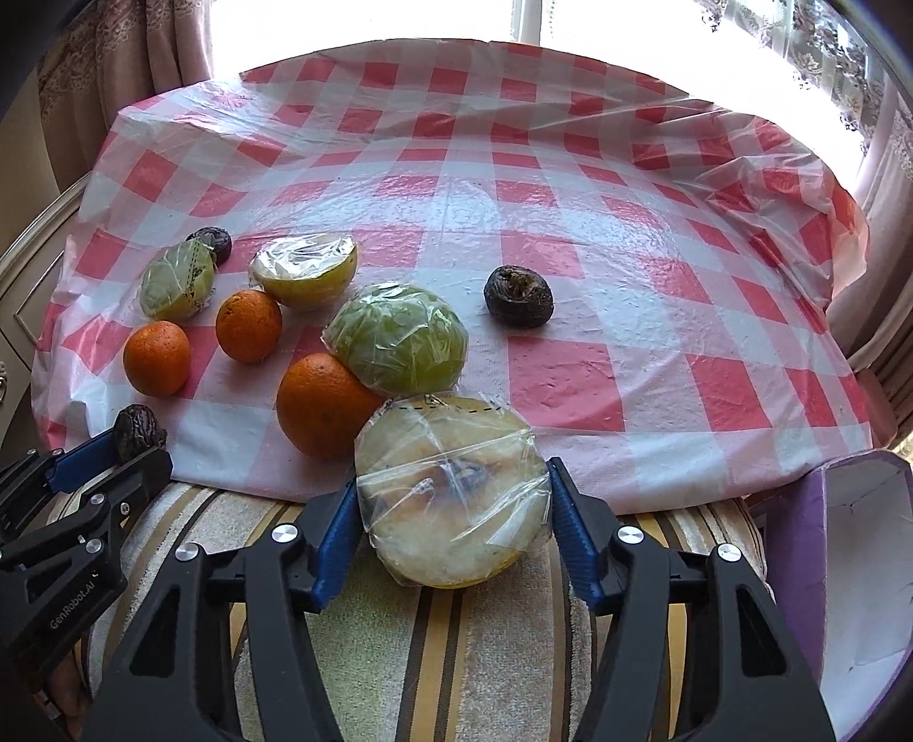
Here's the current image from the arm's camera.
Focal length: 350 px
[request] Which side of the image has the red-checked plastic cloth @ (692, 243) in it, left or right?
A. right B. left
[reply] A. right
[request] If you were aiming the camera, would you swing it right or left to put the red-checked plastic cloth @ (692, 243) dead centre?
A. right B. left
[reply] A. right
